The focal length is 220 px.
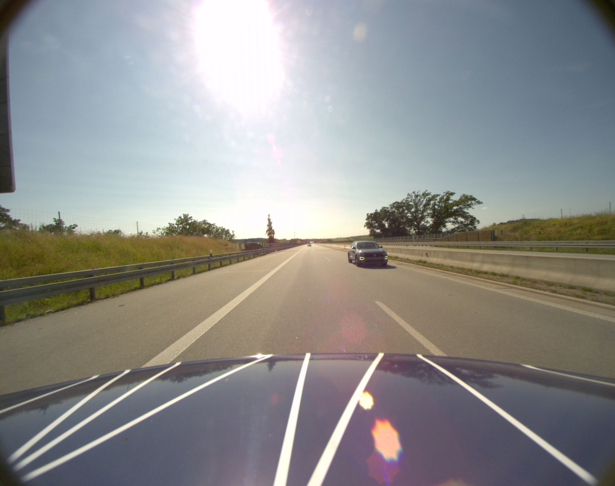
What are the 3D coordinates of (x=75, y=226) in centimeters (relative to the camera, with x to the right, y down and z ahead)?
(-6198, -496, 5727)

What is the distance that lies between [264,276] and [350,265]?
5844mm

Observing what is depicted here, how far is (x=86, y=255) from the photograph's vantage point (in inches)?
428

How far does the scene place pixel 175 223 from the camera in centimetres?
5956

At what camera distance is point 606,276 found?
17.0 feet

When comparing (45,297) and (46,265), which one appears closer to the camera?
(45,297)

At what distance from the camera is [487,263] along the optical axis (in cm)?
867

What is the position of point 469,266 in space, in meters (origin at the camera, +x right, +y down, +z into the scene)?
(7.10, 0.94, 9.55)

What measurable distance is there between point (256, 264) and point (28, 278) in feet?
38.2

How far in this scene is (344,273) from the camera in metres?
10.9

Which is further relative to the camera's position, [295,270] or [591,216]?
[591,216]

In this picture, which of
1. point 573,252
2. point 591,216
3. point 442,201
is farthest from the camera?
point 442,201

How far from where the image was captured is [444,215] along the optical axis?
5916 cm

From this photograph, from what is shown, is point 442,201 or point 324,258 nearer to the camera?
point 324,258

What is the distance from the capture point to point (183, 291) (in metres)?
8.07

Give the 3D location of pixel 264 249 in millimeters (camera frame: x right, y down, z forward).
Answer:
(-6619, 539, 32182)

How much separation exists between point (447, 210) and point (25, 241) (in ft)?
233

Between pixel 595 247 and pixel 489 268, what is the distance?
1543cm

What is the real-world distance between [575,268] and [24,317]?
15.8 metres

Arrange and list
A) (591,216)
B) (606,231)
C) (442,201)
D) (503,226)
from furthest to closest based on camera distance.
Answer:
1. (442,201)
2. (503,226)
3. (591,216)
4. (606,231)

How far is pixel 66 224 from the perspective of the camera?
5593cm

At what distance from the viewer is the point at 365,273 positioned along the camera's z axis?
10.8m

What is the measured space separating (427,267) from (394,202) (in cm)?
7200
